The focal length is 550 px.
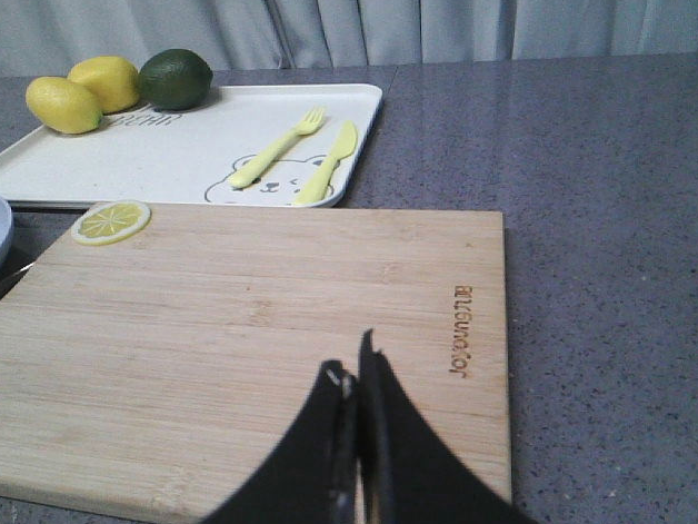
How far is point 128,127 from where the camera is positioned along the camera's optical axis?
2.012ft

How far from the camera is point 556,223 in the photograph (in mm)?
400

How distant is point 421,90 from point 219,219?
12.84 inches

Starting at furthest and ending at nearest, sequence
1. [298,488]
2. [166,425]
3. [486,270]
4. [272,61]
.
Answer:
[272,61] → [486,270] → [166,425] → [298,488]

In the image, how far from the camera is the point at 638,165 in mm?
453

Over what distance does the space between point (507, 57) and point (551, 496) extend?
0.58m

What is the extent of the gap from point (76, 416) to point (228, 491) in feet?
0.32

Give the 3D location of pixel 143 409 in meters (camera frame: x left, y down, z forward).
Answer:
(0.104, 0.075, 0.280)

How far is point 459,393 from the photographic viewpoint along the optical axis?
26.9 centimetres

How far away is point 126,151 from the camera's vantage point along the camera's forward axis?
1.846 ft

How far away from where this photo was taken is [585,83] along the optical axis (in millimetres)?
599

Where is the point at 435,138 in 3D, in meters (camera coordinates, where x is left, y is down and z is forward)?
(-0.084, -0.120, 0.530)

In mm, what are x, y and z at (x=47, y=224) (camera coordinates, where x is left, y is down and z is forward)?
(257, -32, 467)

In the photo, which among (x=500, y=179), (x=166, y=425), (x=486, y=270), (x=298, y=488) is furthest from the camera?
(x=500, y=179)

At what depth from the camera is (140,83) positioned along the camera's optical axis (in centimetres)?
62.2

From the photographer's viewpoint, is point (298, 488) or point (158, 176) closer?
point (298, 488)

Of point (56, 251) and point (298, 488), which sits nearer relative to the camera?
point (298, 488)

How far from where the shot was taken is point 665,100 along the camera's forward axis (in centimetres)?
54.6

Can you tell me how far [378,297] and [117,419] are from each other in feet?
0.51

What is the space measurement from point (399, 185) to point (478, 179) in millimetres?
66

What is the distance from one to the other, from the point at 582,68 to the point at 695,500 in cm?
52.9

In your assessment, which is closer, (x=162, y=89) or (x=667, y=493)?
(x=667, y=493)

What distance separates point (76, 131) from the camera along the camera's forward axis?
600 millimetres
